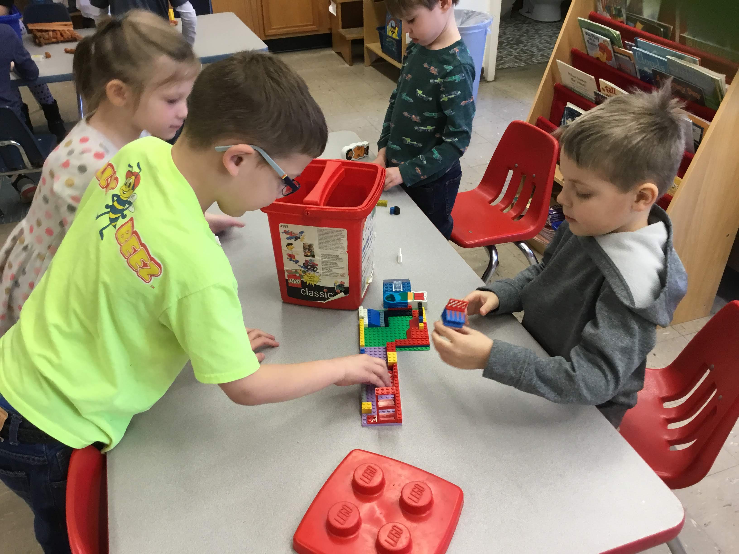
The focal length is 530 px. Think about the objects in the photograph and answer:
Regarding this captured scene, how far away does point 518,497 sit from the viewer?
767 mm

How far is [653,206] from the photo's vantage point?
0.98 metres

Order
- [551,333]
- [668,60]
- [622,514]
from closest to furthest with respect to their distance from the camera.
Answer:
[622,514] → [551,333] → [668,60]

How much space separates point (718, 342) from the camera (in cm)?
105

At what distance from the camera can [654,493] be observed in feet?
2.55

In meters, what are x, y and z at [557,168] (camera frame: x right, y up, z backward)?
(0.86, 0.50, -2.42)

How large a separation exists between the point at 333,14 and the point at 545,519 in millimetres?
4921

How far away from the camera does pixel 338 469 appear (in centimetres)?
79

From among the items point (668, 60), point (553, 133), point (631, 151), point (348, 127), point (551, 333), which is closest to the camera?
point (631, 151)

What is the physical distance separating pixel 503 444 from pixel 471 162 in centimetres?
264

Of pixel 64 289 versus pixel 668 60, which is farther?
pixel 668 60

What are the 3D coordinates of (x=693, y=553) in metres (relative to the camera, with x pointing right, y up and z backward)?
(0.87, -0.74, -1.41)

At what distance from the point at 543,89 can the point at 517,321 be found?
1807mm

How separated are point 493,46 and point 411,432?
4067mm

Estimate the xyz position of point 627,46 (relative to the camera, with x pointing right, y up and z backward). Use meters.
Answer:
(1.05, 0.93, -2.14)

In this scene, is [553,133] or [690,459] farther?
[553,133]

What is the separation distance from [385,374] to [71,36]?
3.17 meters

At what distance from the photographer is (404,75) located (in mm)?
1738

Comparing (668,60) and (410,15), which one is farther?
(668,60)

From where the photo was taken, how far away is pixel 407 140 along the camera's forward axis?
5.74 feet

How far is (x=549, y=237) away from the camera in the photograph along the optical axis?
7.75 ft

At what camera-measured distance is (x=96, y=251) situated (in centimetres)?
76

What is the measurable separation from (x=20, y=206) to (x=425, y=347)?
2.90 m
